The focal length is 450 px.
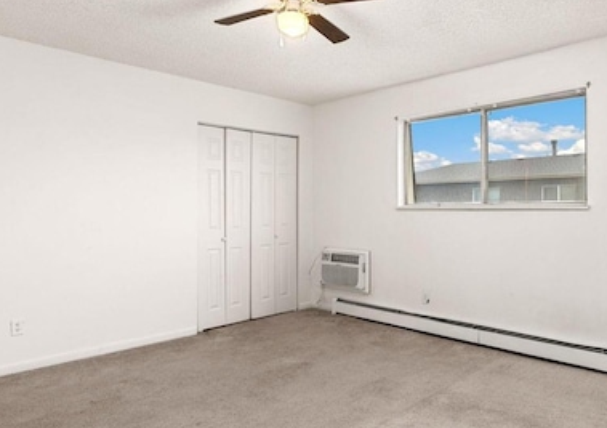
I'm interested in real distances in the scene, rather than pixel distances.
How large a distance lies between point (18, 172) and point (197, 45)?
1.73 m

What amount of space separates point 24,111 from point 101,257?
1305 mm

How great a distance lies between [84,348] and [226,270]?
1.56 metres

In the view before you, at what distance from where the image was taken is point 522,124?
3892 mm

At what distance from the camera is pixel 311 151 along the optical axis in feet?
19.6

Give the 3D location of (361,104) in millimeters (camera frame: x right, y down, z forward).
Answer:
(713, -1267, 5348)

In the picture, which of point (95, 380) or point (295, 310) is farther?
point (295, 310)

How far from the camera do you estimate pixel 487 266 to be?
159 inches

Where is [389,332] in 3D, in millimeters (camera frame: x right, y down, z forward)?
(914, 1230, 4553)

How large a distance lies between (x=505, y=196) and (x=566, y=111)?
888 mm

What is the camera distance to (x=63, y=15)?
3.49 meters

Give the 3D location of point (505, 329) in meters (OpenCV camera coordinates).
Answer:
(1.84, 1.05, 3.83)

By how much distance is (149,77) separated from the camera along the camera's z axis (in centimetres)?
468

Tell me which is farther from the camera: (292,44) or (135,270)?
(135,270)

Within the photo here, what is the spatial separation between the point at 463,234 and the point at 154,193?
9.95ft

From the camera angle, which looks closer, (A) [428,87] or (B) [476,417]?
(B) [476,417]

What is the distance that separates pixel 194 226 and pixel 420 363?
2704 mm

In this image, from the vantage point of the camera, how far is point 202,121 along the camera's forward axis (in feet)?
16.5

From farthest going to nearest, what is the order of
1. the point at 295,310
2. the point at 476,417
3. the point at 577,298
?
1. the point at 295,310
2. the point at 577,298
3. the point at 476,417

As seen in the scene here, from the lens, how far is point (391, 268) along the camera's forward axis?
16.3ft

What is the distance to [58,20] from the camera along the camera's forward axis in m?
3.58

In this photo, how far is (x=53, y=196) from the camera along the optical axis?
4.16 meters

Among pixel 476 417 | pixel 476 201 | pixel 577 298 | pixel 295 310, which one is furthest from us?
pixel 295 310
